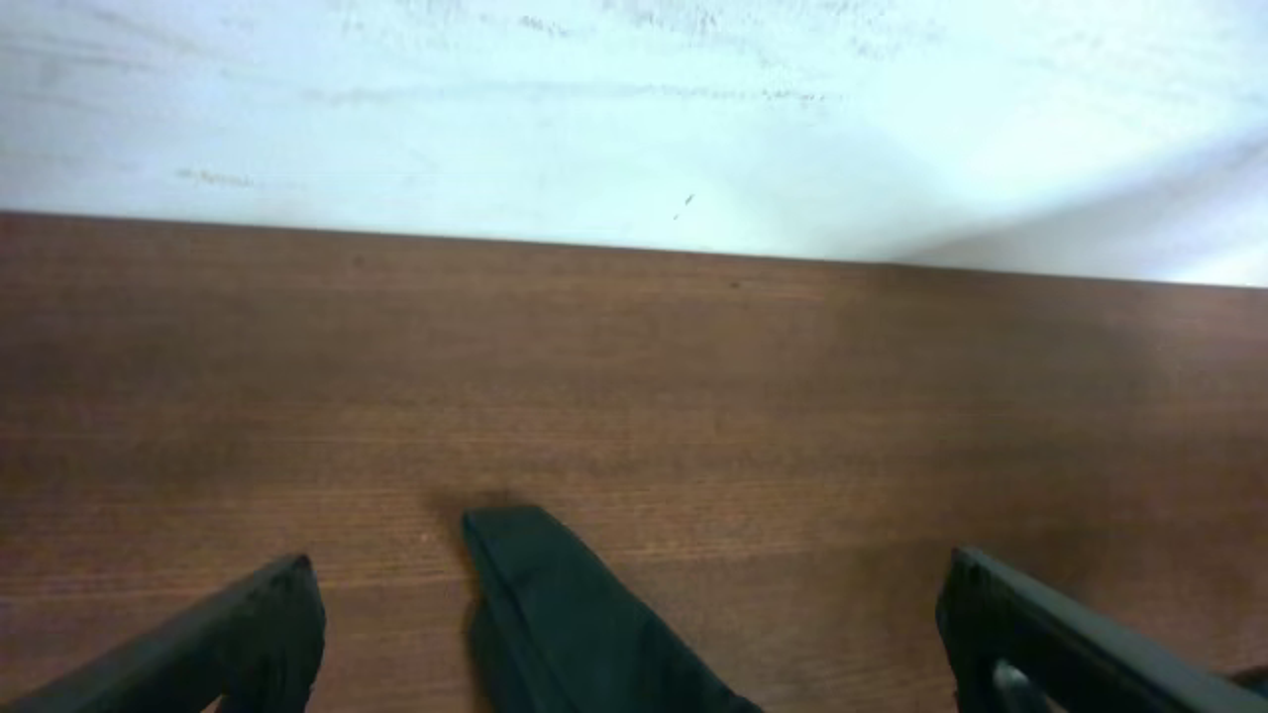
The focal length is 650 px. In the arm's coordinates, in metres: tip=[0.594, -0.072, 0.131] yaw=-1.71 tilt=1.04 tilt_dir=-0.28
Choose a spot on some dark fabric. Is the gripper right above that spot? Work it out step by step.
Dark fabric: pixel (579, 652)
Going straight down, the gripper lands at: (534, 680)
Error right in the picture ≈ 0.014 m
Error up in the picture ≈ 0.009 m
Picture right, in the arm's axes = (cos(yaw), sin(yaw)) = (cos(-1.71), sin(-1.71)) = (-0.139, -0.990)
Picture up, in the arm's axes = (-sin(yaw), cos(yaw)) = (0.990, -0.139)
Move = error right * picture right + error up * picture up = 0.014 * (-0.139, -0.990) + 0.009 * (0.990, -0.139) = (0.007, -0.015) m
Target = tip + move = (0.594, -0.072) + (0.007, -0.015) = (0.601, -0.087) m
Distance to move = sqrt(0.007^2 + (-0.015)^2) = 0.017 m
Lined up (within 0.02 m)? 0.017 < 0.02, so yes
